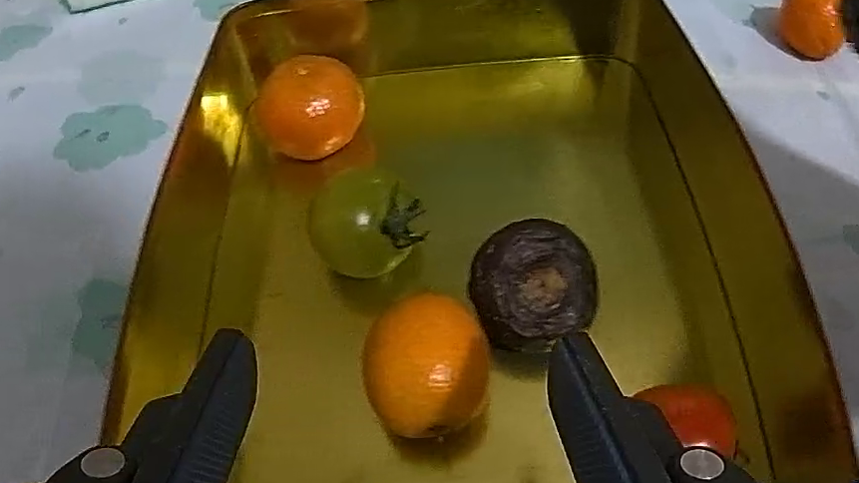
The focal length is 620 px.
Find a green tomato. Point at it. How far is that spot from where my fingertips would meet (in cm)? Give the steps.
Where the fingertips would meet: pixel (398, 342), depth ≈ 13.1 cm
Green tomato: pixel (361, 225), depth ≈ 18.7 cm
Forward = object depth − fingertip depth = 18.7 − 13.1 = 5.6 cm
Right of the fingertips ≈ -1.1 cm
Down from the fingertips ≈ -2.2 cm
Total distance = √(forward² + right² + down²) = √(5.6² + (-1.1)² + (-2.2)²) = 6.1 cm
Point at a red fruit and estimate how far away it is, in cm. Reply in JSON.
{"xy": [694, 418], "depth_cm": 13.1}
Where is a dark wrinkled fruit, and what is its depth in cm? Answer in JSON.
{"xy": [530, 268], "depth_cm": 17.2}
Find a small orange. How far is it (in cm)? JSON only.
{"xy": [813, 16], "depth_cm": 23.9}
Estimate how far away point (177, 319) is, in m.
0.175
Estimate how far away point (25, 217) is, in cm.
24.6
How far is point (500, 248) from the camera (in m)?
0.175
